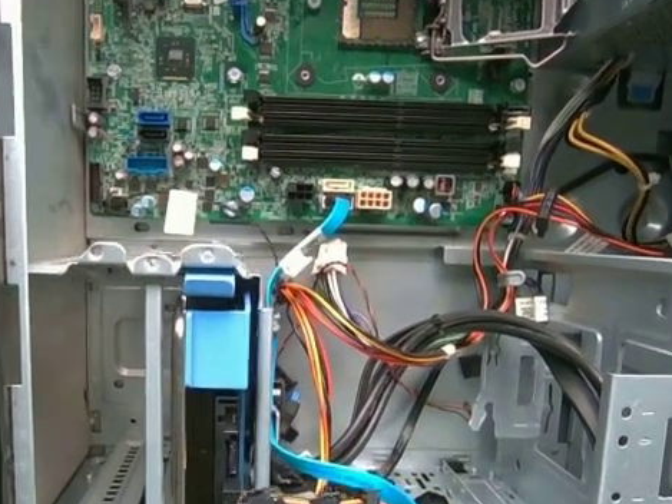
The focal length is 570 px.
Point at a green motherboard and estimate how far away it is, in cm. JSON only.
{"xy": [272, 88], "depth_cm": 31.3}
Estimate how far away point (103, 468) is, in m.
0.301
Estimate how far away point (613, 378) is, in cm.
18.8
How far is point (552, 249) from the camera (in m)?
0.288
